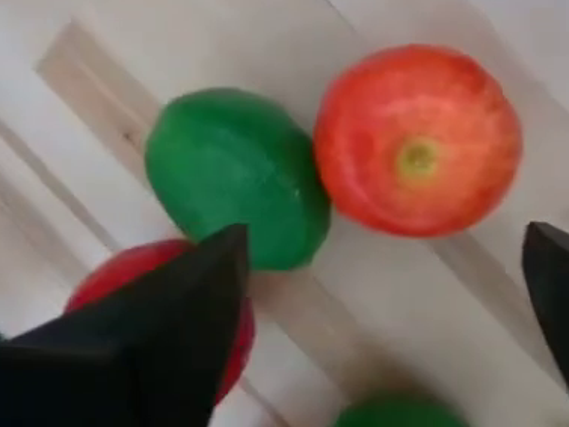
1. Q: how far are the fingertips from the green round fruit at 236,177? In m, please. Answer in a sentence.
Right now, the green round fruit at 236,177 is 0.086 meters from the gripper tips.
